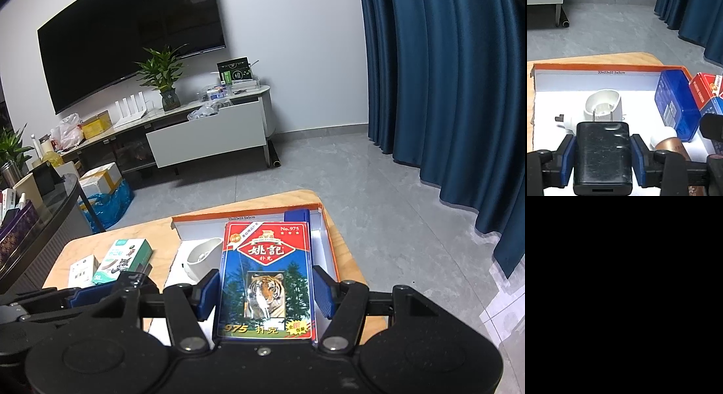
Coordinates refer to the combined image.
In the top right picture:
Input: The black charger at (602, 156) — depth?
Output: 13.8 cm
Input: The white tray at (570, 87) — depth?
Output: 33.8 cm
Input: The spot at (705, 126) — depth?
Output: 15.8 cm
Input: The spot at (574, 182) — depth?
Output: 12.8 cm
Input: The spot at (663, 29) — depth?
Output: 152.5 cm
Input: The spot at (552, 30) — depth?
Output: 124.8 cm
